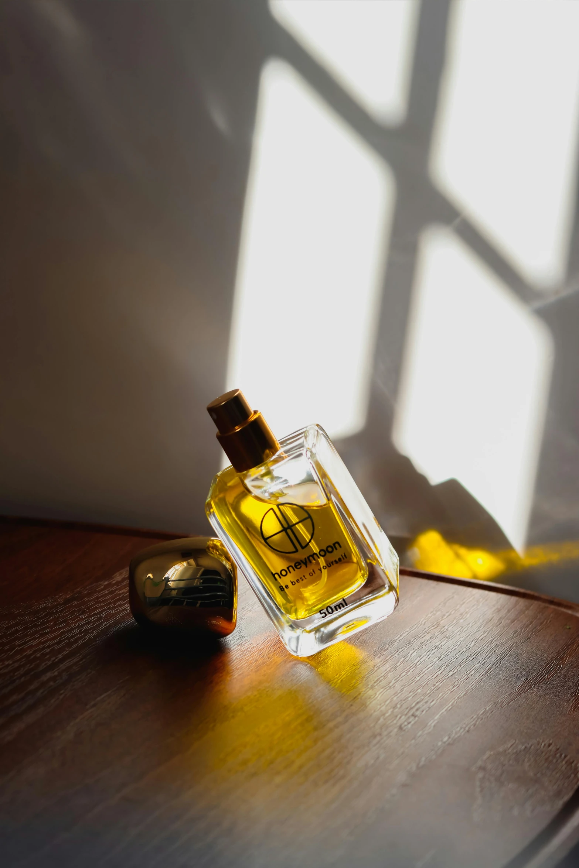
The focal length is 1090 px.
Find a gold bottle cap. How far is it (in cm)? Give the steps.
Pixel: (185, 586)
Endpoints: (128, 575), (236, 595)
Size in the image = √((236 − 128)² + (595 − 575)²) = 110 px
Real size ≈ 4.2 cm
Depth = focal length × real size ÷ size in the image = 1090 × 4.2 ÷ 110 = 41.6 cm
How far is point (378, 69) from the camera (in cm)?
48.4
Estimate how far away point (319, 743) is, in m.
0.364
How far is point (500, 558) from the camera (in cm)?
50.8
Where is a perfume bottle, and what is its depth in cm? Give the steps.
Pixel: (299, 529)
Endpoints: (227, 394), (354, 631)
Size in the image = √((354 − 227)² + (631 − 394)²) = 269 px
Real size ≈ 10.5 cm
Depth = focal length × real size ÷ size in the image = 1090 × 10.5 ÷ 269 = 42.5 cm
